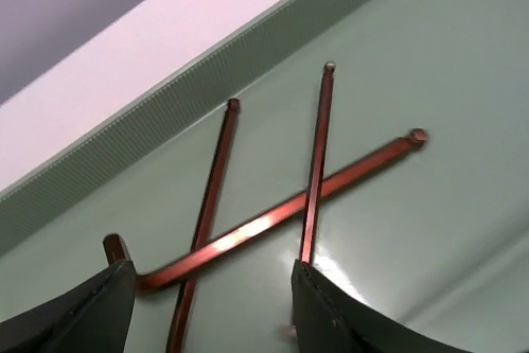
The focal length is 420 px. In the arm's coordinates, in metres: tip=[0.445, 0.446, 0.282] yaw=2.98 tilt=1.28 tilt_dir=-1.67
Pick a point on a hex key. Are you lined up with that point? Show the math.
Hex key: pixel (349, 176)
Spot straight below the gripper: (243, 306)
Error right in the picture ≈ 0.057 m
Error up in the picture ≈ 0.062 m
Picture right, in the arm's axes = (cos(yaw), sin(yaw)) = (cos(2.98), sin(2.98)) = (-0.987, 0.161)
Picture up, in the arm's axes = (-sin(yaw), cos(yaw)) = (-0.161, -0.987)
Move = error right × picture right + error up × picture up = 0.057 × (-0.987, 0.161) + 0.062 × (-0.161, -0.987) = (-0.066, -0.052) m
New position = tip + move = (0.445, 0.446) + (-0.066, -0.052) = (0.379, 0.394) m
Distance to move = √((-0.066)² + (-0.052)²) = 0.084 m
Lined up (within 0.02 m)? 0.084 ≥ 0.02, so no
